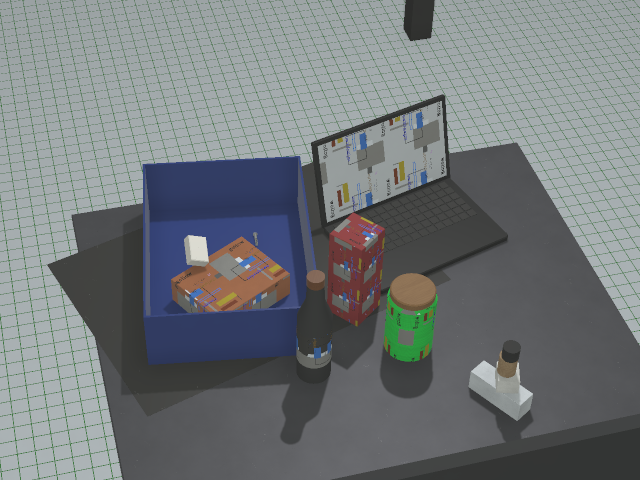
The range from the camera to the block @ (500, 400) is 2.1 m.
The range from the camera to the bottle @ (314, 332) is 2.1 m.
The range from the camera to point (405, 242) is 2.4 m.
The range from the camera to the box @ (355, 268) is 2.2 m.
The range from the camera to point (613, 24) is 4.5 m.
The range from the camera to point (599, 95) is 4.2 m.
